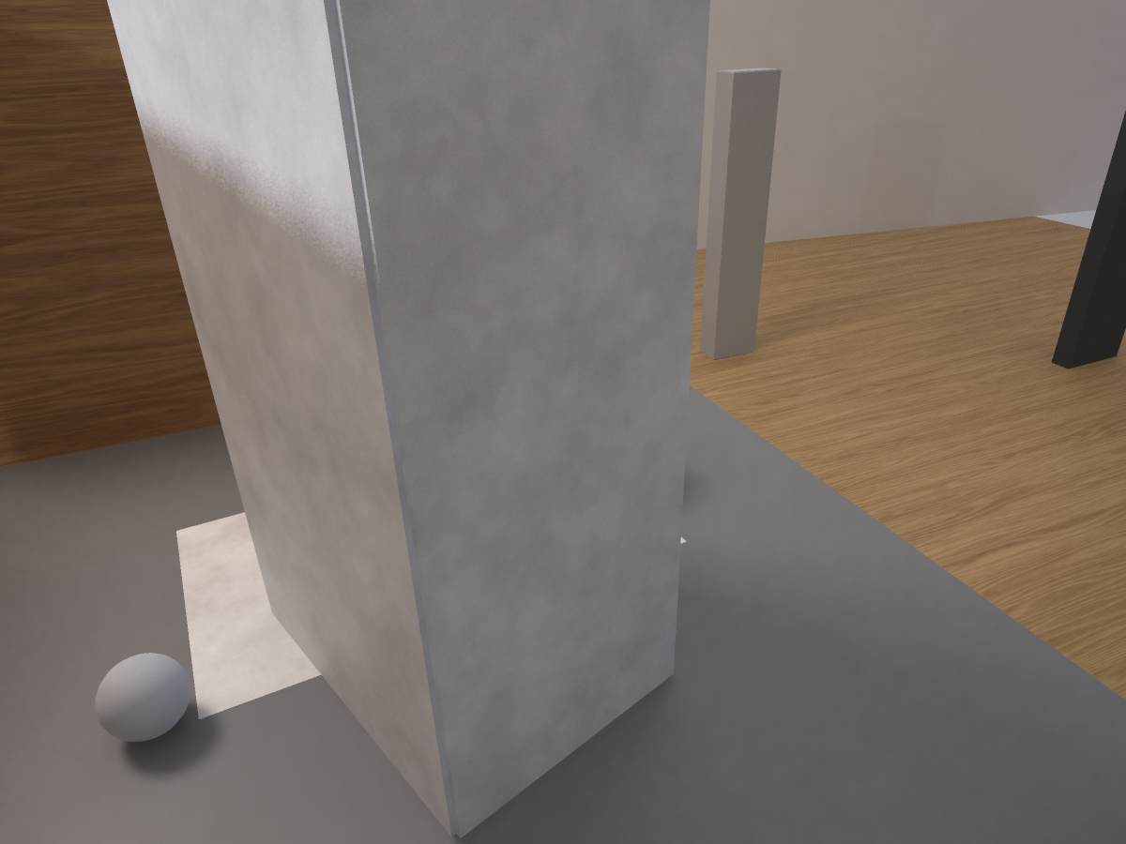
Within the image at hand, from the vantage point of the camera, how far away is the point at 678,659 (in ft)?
1.878

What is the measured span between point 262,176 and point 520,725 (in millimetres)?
329

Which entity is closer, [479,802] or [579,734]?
[479,802]

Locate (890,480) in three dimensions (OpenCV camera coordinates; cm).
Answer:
(92.4, 16.5, 215.0)

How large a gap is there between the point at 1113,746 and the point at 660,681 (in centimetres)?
29.4

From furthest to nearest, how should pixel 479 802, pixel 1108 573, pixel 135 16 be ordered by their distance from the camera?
pixel 1108 573
pixel 479 802
pixel 135 16

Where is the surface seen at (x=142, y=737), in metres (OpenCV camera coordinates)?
(-0.276, 0.207, 0.501)

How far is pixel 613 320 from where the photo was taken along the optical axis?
1.271ft

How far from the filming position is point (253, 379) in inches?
17.69

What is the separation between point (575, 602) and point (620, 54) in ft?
0.954

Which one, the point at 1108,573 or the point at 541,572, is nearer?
the point at 541,572

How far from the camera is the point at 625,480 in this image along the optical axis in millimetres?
440

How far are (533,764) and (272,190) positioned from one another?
0.363m

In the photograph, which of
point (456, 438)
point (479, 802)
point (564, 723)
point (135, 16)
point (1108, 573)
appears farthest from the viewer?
point (1108, 573)

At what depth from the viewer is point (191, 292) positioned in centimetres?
48.9

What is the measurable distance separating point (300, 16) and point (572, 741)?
1.416 feet

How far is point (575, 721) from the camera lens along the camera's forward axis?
49.2 centimetres

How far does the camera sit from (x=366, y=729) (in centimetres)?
52.0

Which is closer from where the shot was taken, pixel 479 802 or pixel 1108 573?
pixel 479 802

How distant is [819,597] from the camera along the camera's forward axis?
62.8 centimetres

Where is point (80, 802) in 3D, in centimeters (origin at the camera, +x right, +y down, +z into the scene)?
(-30.4, 24.0, 48.0)

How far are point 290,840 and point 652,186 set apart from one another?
0.427 meters

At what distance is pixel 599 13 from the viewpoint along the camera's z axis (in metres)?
0.318
